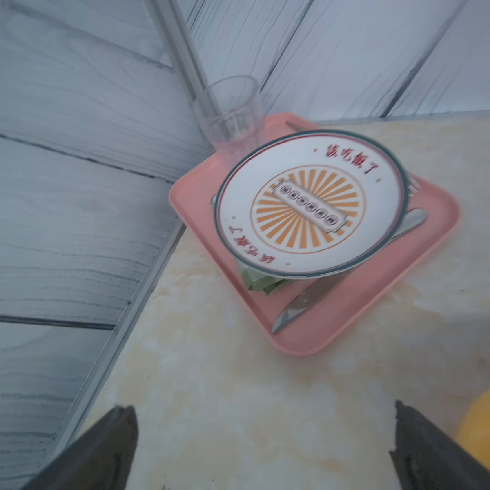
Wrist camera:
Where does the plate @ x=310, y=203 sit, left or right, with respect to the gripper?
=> Right.
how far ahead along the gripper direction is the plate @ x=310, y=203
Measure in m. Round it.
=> Approx. 0.22 meters.
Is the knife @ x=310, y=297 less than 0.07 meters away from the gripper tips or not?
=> No.
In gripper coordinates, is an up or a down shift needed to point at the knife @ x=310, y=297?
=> Down.
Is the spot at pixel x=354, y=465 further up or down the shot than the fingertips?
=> Down.
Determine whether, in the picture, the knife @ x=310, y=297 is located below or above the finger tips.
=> Above.
